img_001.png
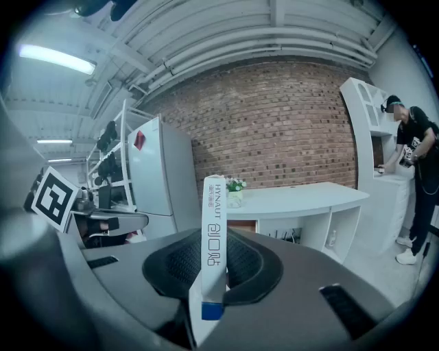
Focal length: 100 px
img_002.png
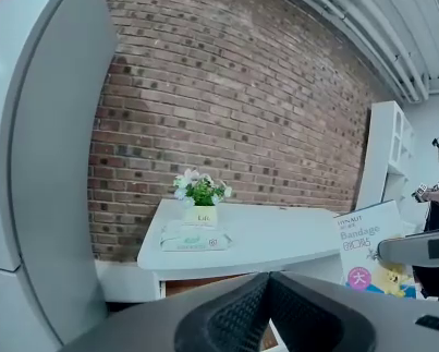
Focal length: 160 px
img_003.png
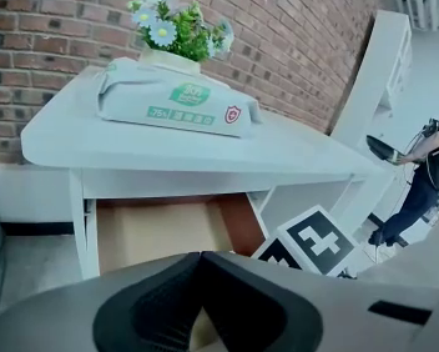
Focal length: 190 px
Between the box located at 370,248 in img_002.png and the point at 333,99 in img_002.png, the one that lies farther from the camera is the point at 333,99 in img_002.png.
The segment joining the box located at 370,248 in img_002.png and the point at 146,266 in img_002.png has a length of 402 millimeters.
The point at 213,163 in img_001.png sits 1253 millimeters from the camera.
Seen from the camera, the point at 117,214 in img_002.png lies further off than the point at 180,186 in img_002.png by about 316 millimeters.
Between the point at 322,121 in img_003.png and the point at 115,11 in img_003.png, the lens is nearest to the point at 115,11 in img_003.png.
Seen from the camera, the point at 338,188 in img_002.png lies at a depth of 1242 millimeters.
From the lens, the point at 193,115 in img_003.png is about 169 millimeters away.
